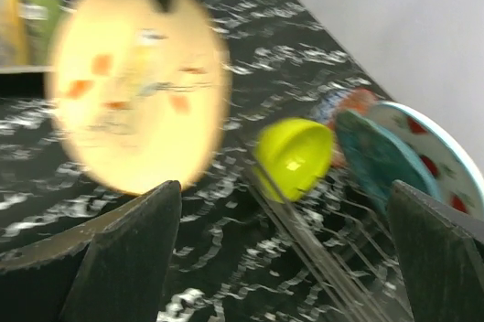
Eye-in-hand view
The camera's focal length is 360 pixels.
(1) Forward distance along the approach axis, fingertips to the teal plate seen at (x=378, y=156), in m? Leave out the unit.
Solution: 0.198
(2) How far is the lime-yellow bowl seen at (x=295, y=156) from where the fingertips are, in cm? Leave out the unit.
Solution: 32.5
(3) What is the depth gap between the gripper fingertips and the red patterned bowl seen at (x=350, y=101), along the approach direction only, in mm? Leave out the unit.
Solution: 271
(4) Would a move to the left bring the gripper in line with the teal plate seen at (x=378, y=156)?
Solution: No.
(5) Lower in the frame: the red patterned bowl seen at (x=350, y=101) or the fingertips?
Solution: The fingertips.
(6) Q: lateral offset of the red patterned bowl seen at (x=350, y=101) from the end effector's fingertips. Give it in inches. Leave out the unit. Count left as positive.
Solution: -3.6
